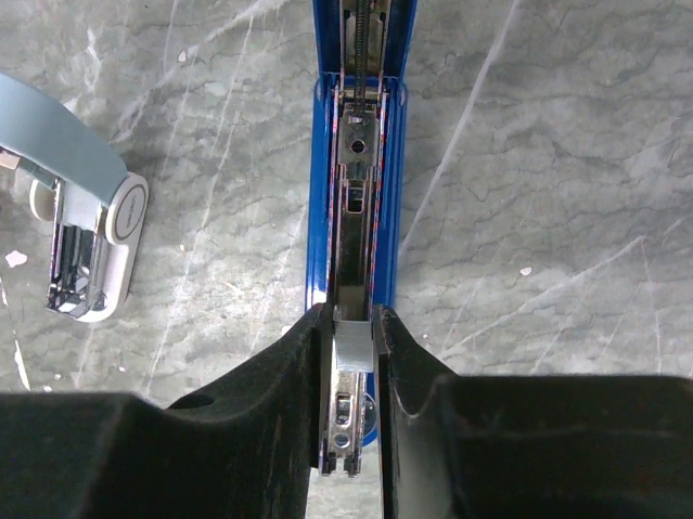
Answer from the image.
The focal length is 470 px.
If I'm looking through this camera, how far away is the spot at (474, 109)? Give it in cm. Leave out the unit.
16.4
If I'm looking through this camera, how far away is the spot at (574, 120)? Give it in cm. Leave out the unit.
16.4
If I'm looking through this camera, how far away is the spot at (294, 67)? Give it in cm. Leave out the unit.
16.3
If I'm looking through this camera, how far away is the spot at (659, 121)? Give it in cm. Leave out the unit.
16.2
If I'm looking through this camera, how far away is the spot at (100, 159)? Give it in cm. Leave out the unit.
14.1
